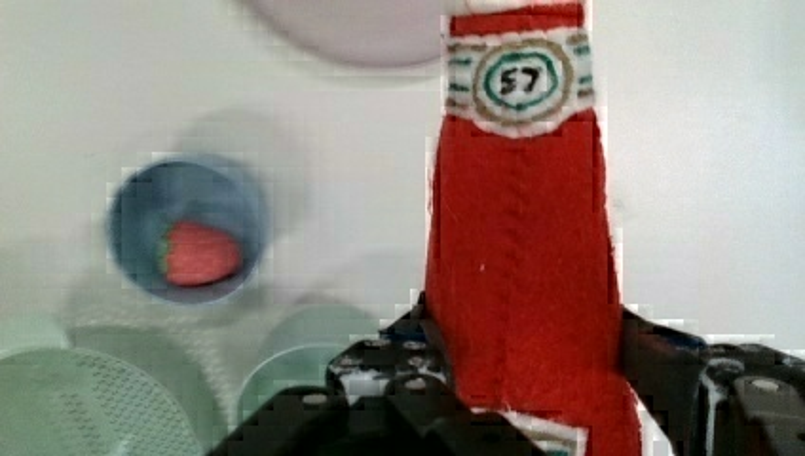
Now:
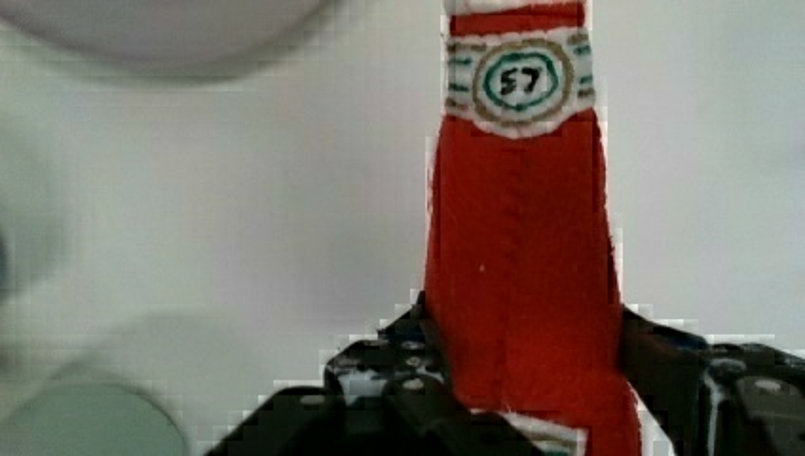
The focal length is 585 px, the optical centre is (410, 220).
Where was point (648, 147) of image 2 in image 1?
[413, 212]
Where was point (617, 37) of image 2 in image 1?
[395, 137]
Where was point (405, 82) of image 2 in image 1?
[253, 176]
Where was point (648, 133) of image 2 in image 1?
[414, 203]
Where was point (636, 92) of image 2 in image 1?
[407, 175]
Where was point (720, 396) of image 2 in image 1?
on the gripper
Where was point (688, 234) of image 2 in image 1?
hidden
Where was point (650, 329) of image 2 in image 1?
on the gripper
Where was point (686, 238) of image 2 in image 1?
hidden
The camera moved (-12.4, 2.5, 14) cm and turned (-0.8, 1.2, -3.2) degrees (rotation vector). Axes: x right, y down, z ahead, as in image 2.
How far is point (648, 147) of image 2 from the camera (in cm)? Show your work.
Match in image 1: (413, 212)
Lens distortion: small
With the camera's turn undone = (413, 212) rotated by (0.8, -1.2, 3.2) degrees = (401, 204)
Parallax in x = 401 - 648 = -247 px
Pixels from centre = 401 - 410 = -9 px
Depth = (focal length × move right - pixels from centre × move ahead) / parallax = (585 × (-12.4) - (-9) × 14) / (-247) = (-7254 - (-126)) / (-247) = -7128 / (-247) = 28.9 cm
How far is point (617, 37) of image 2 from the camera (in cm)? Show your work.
Match in image 1: (395, 137)
Lens distortion: small
With the camera's turn undone = (395, 137) rotated by (0.8, -1.2, 3.2) degrees = (388, 128)
Parallax in x = 388 - 617 = -229 px
Pixels from centre = 388 - 410 = -22 px
Depth = (focal length × move right - pixels from centre × move ahead) / parallax = (585 × (-12.4) - (-22) × 14) / (-229) = (-7254 - (-308)) / (-229) = -6946 / (-229) = 30.3 cm
